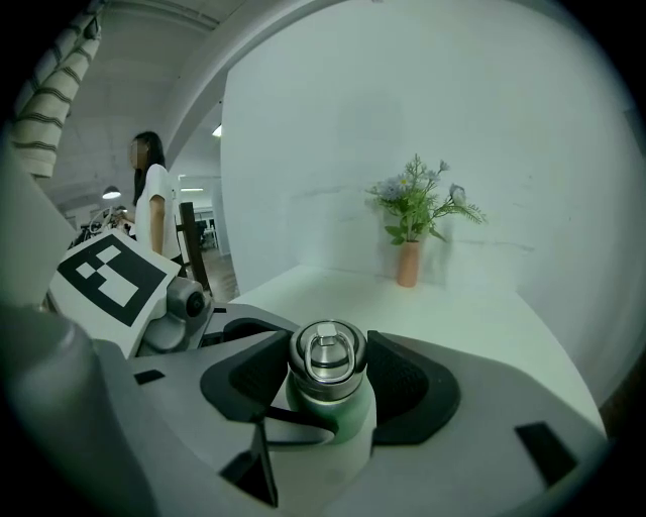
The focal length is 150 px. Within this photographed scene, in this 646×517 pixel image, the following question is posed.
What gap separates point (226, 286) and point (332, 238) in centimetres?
251.6

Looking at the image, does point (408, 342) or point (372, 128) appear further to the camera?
point (372, 128)

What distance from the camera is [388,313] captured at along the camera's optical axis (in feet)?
1.014

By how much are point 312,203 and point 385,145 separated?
30.0cm

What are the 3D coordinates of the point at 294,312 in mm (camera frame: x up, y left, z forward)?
(-123, 67, 334)

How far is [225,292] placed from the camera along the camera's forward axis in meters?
2.134

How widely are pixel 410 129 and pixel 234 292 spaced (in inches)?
102.46

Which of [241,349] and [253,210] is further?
[253,210]

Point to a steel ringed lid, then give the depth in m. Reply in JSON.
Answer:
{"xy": [327, 353], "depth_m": 0.079}

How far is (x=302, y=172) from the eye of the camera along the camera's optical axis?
50.8cm

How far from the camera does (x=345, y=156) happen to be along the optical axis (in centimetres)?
42.2

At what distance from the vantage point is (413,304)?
1.079ft

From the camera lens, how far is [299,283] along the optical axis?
0.471 meters

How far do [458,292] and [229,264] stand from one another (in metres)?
3.973

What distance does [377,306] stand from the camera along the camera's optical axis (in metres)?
0.338

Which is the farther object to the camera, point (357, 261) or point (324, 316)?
point (357, 261)

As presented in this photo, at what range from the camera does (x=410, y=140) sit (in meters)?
0.324

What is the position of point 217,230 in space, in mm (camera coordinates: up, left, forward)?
(827, 3132, 3932)
